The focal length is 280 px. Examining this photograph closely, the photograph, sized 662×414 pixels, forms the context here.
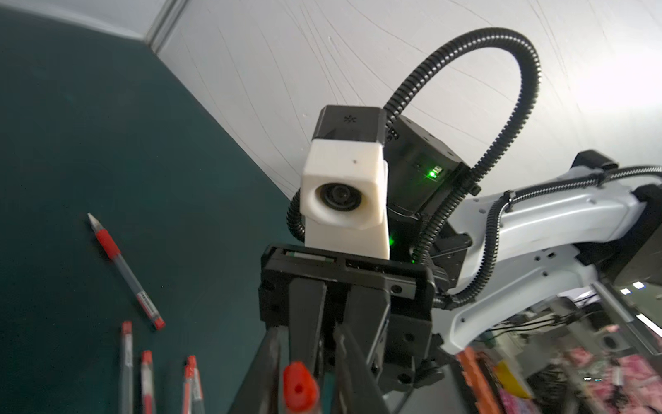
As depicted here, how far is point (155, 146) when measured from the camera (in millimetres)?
421

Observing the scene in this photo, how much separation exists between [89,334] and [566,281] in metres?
0.526

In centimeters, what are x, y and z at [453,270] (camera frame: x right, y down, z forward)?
(10.9, 5.3, 26.7)

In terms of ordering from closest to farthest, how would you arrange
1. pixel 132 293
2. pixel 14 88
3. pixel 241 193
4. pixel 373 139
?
pixel 373 139, pixel 132 293, pixel 14 88, pixel 241 193

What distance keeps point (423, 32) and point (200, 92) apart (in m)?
0.550

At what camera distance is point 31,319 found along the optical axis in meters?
0.202

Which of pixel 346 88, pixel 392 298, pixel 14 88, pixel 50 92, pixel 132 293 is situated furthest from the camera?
pixel 346 88

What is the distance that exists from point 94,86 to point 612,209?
2.257 ft

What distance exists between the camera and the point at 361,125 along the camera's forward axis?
0.127 metres

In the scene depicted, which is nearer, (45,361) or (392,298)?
(392,298)

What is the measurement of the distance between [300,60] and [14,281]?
1.963ft

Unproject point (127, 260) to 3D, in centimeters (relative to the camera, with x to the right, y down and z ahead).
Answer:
(-22.1, 5.3, 28.7)

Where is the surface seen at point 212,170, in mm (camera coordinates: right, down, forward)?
(-225, -66, 506)

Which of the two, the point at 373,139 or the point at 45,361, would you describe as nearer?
the point at 373,139

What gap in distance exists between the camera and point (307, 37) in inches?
24.16

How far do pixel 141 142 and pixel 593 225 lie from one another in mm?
590

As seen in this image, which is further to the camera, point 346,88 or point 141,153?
point 346,88

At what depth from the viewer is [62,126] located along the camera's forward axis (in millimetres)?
315

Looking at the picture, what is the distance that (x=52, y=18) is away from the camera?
413mm

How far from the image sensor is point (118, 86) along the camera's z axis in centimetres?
44.0

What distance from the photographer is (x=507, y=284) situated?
39.8 cm

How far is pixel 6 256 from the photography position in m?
0.209

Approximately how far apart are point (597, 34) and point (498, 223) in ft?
1.766
